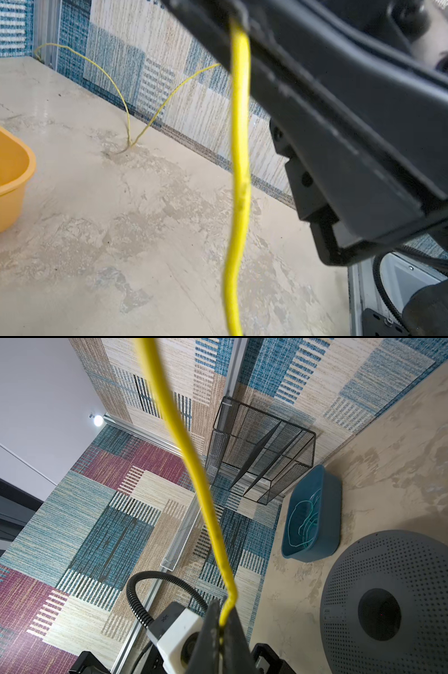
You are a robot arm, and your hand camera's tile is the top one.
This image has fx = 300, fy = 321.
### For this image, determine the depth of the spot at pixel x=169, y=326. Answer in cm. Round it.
~29 cm

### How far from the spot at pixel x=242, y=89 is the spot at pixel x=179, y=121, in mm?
~611 mm

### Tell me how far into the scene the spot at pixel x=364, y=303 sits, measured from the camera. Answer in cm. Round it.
~41 cm

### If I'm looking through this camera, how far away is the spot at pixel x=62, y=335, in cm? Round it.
~26 cm

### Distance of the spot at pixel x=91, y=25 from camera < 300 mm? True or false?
false

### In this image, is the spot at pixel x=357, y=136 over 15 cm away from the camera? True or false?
false

